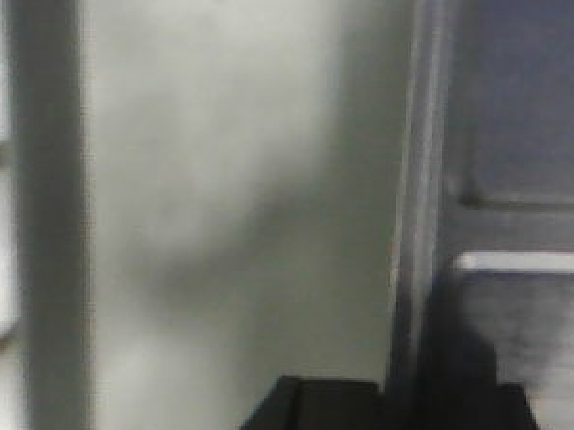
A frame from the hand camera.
Could you estimate how far point (238, 304) is from the camera?
Approximately 18.6 cm.
Depth-wise, point (412, 327) or point (379, 245): which comes first?
Point (412, 327).
point (232, 27) further from lens than point (465, 423)
Yes.
Give me the depth of point (178, 102).
Approximately 18.3 cm.
Check whether the distance from the camera to point (119, 115) exceeds 36 cm.
No.
